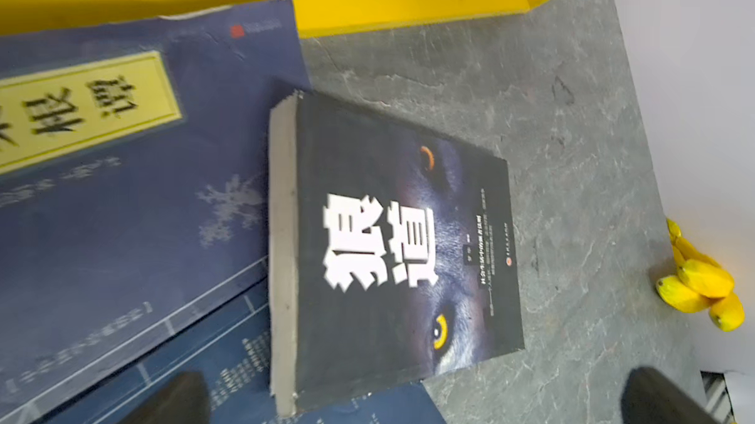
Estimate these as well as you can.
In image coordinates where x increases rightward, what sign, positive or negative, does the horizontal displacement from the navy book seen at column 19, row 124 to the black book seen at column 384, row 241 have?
positive

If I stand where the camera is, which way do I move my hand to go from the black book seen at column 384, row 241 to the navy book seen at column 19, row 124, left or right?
left

